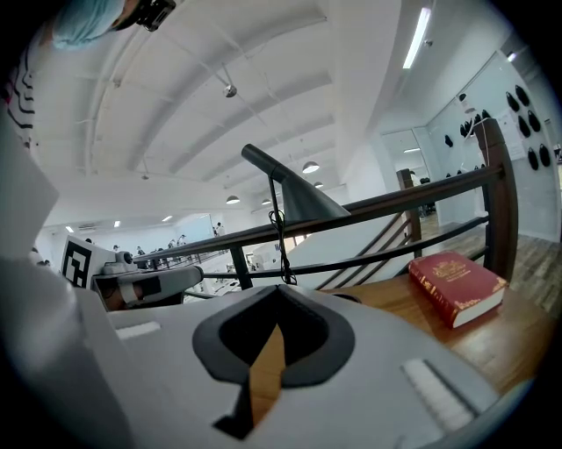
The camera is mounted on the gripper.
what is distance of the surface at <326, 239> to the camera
It's 1.992 m away.
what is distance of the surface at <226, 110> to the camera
It's 2.442 m away.
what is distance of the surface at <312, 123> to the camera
It's 3.479 m away.
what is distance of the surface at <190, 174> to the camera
It's 4.478 m away.
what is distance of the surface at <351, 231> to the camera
It's 1.853 m away.
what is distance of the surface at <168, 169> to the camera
It's 3.638 m away.
